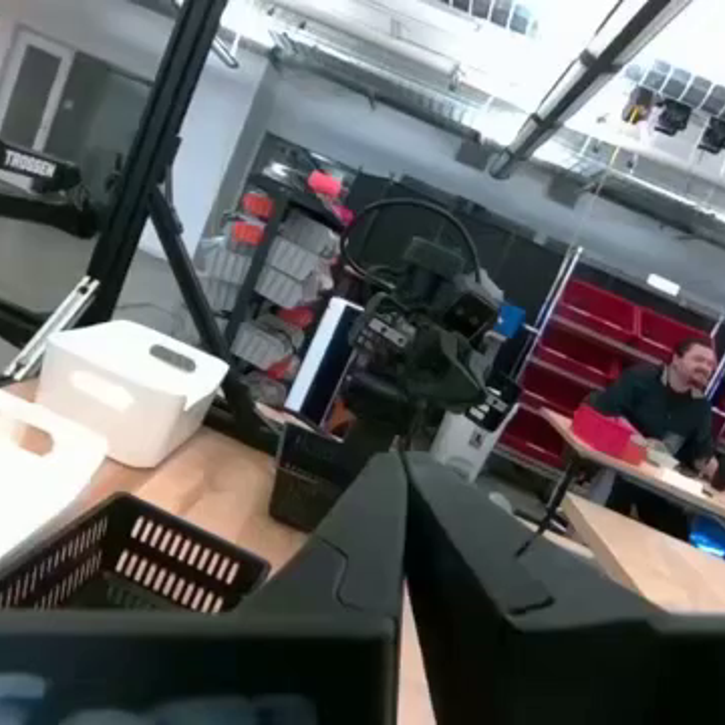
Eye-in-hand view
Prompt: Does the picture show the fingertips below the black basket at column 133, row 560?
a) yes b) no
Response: b

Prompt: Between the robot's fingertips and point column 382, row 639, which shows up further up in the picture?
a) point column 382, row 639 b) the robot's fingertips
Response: b

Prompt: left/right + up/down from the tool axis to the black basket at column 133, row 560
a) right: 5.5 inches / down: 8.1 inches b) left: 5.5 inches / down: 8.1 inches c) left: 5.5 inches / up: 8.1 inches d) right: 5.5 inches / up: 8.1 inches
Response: b

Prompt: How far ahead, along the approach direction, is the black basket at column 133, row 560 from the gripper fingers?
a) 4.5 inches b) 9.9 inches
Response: b

